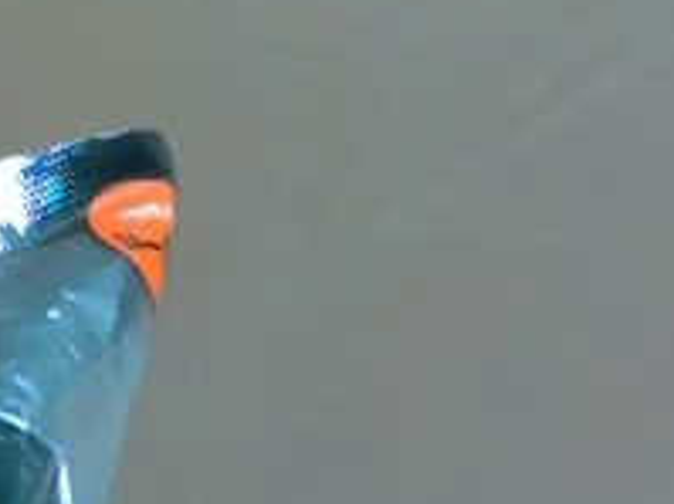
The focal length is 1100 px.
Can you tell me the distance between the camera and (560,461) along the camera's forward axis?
253 millimetres

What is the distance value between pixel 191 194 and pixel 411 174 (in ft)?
0.16

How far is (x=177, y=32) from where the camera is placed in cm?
25.3

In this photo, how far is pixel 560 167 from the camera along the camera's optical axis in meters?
0.26

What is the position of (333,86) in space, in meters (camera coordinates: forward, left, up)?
(0.254, 0.002, 0.037)

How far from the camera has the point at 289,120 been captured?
253 mm

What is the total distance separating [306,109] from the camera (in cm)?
25.3

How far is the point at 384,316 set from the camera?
0.829ft

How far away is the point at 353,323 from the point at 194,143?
0.05 meters

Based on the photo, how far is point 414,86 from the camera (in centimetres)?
25.5

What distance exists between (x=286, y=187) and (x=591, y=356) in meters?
0.07

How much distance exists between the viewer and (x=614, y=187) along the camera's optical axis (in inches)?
10.04

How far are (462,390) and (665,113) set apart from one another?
73mm

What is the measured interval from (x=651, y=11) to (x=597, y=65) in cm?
1.6

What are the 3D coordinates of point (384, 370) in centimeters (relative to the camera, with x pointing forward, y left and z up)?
(25.2, -0.9, -2.5)

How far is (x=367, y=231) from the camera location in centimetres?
25.3

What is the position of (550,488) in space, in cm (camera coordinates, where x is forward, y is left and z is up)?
(25.3, -4.2, -4.9)
